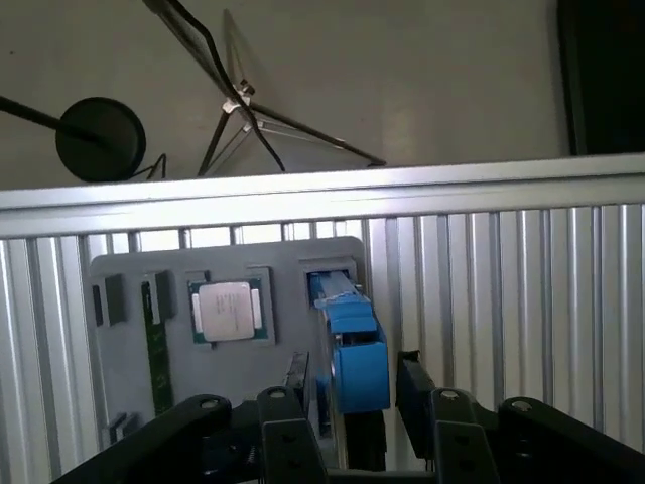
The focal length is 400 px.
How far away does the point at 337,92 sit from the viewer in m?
1.14

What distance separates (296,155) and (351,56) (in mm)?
327

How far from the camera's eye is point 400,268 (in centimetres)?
31.2

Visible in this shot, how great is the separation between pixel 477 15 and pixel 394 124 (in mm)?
404

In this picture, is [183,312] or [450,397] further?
[183,312]

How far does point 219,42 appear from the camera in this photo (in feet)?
3.70

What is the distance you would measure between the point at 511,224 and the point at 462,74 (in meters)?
1.00

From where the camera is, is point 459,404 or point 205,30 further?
point 205,30

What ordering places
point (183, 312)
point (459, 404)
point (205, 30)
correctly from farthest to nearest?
point (205, 30)
point (183, 312)
point (459, 404)

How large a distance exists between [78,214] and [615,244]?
0.42 meters

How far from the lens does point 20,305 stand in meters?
0.31

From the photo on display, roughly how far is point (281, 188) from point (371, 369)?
0.19 metres

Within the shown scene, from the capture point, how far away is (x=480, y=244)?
1.030 feet

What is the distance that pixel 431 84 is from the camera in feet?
3.76

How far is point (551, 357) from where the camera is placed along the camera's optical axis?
1.043 feet

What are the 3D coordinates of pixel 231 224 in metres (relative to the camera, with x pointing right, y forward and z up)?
(-0.070, 0.308, 0.018)

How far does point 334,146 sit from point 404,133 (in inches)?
8.19

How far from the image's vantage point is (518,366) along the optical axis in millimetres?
315

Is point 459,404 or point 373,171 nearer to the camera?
point 459,404

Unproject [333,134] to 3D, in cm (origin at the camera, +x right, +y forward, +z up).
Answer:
(3.2, 114.1, 32.3)

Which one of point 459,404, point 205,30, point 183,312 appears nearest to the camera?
point 459,404

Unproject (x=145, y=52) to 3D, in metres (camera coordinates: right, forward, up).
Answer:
(-0.503, 1.126, 0.554)

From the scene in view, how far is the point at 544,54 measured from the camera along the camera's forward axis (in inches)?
45.37
